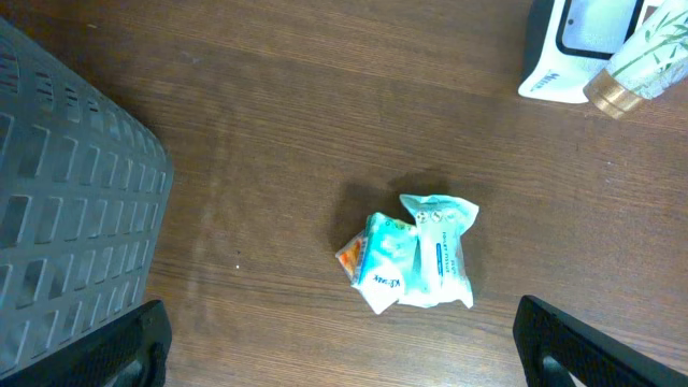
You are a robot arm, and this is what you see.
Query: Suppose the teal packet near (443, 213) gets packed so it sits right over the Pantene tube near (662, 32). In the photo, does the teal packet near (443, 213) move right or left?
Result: right
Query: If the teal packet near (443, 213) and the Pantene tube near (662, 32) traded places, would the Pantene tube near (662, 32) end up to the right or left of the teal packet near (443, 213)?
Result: left
